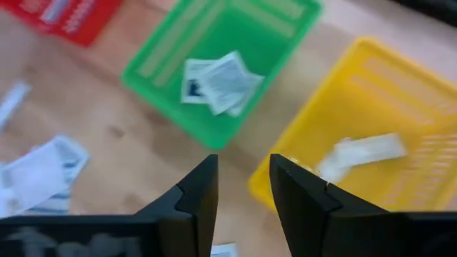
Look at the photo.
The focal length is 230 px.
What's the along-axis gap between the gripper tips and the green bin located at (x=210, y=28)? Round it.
Roughly 18 cm.

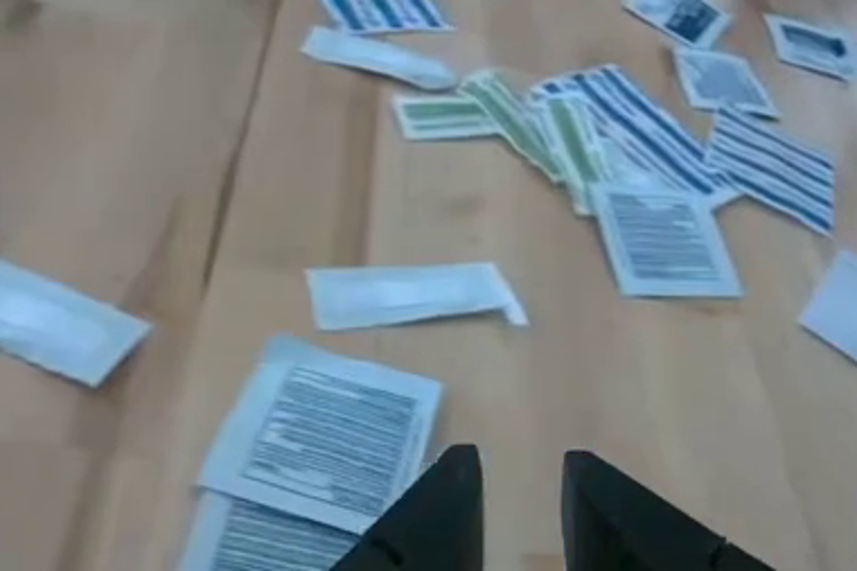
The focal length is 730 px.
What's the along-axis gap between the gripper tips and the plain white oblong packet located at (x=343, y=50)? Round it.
Roughly 21 cm.

